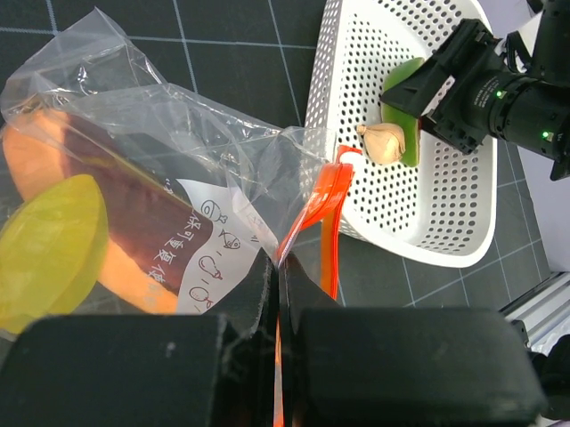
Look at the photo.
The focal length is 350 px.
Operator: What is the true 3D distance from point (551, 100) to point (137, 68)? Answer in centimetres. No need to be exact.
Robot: 32 cm
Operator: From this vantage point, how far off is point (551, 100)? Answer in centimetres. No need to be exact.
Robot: 27 cm
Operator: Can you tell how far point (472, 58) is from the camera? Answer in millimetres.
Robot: 329 mm
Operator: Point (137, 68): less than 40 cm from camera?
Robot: Yes
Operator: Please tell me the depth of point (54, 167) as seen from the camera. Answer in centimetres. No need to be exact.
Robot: 23 cm
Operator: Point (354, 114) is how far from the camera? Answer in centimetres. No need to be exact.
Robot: 41 cm
